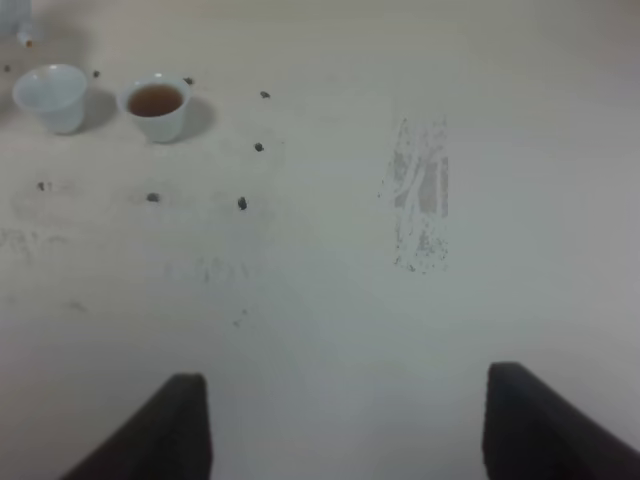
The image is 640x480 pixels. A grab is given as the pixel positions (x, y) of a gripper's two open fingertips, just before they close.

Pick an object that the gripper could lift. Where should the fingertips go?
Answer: [[116, 128], [204, 109]]

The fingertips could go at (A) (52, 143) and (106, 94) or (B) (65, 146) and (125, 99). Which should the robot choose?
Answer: A

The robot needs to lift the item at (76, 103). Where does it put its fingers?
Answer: [[16, 125], [104, 97]]

